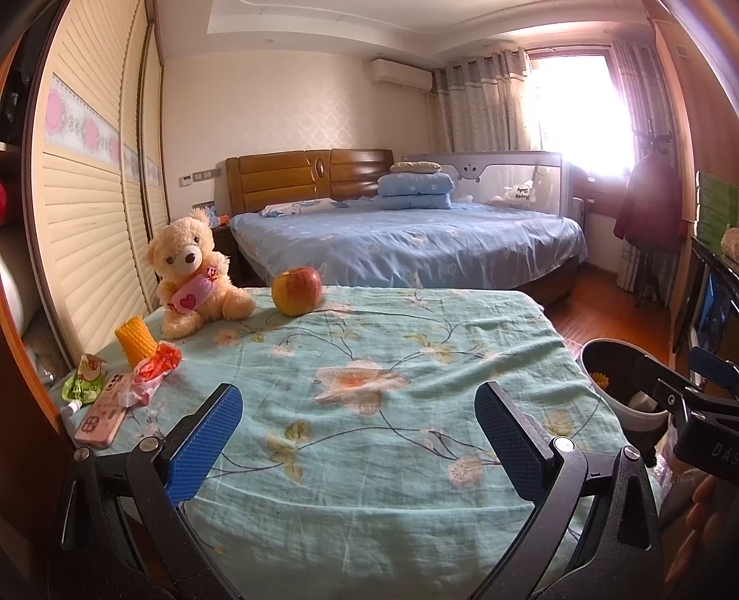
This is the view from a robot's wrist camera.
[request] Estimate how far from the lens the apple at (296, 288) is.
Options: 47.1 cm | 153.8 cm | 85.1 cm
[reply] 47.1 cm
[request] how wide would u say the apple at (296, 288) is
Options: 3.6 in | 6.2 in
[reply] 3.6 in
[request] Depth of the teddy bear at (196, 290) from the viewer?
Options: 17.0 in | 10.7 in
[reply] 17.0 in
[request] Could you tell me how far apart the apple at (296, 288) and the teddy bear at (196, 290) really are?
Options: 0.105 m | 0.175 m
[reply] 0.175 m
